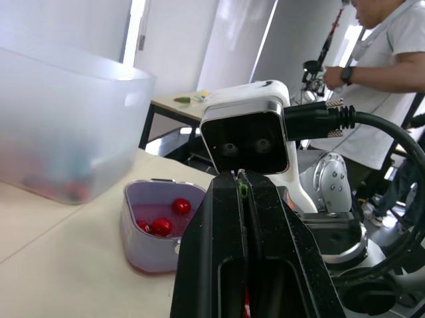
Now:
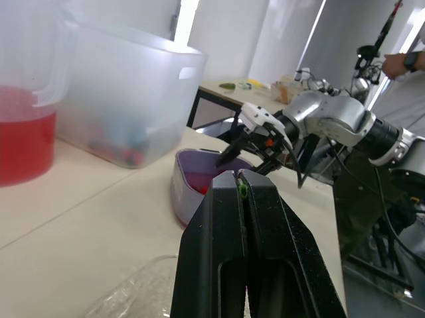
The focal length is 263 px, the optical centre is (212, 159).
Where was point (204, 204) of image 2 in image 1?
on the gripper
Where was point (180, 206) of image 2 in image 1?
[130, 248]
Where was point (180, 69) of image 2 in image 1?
[125, 95]
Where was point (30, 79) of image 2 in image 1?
out of view
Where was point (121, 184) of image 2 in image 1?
[64, 225]
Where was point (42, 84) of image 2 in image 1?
out of view
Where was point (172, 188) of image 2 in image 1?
[121, 226]
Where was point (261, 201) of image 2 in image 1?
on the gripper
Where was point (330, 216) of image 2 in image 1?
hidden
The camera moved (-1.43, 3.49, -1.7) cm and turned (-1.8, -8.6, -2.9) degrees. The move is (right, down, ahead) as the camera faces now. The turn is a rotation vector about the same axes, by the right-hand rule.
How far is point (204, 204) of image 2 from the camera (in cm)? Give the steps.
In image 1: it moves with the camera, so can't triangulate
Depth ~ 7.2 cm
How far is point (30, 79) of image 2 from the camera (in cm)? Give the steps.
In image 1: out of view, so can't triangulate
Depth ~ 32.6 cm
